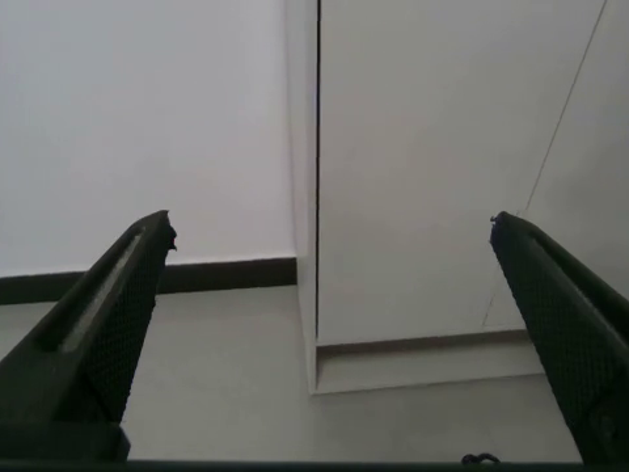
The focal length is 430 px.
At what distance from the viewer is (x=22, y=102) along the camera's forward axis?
51.4 centimetres

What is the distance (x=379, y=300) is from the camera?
47.9cm

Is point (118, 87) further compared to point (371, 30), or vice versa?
point (118, 87)

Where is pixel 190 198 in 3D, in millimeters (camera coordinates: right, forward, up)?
(-182, 617, 55)

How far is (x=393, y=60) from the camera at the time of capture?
31.8 cm

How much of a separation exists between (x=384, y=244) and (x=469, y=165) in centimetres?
10.8

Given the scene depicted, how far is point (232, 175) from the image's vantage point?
23.81 inches

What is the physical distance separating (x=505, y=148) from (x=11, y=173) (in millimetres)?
607

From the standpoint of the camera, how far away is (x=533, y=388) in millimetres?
610

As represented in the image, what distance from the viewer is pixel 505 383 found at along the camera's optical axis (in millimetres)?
614

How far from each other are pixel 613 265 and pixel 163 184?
570 mm

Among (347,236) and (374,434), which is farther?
(374,434)

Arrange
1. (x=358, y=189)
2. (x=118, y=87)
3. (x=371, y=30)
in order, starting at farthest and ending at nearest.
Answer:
(x=118, y=87)
(x=358, y=189)
(x=371, y=30)

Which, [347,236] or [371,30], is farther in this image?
[347,236]

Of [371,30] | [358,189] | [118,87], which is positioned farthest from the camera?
[118,87]

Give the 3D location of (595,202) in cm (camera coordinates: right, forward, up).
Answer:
(27.5, 42.4, 3.3)

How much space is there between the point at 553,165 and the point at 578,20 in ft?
0.407

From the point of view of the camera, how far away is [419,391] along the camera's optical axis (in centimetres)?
60.1

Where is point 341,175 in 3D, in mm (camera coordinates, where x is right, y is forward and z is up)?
(22, 370, 53)

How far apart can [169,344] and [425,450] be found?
389mm

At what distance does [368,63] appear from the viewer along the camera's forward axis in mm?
316

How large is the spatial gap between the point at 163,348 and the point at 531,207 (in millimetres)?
526

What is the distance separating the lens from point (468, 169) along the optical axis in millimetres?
388
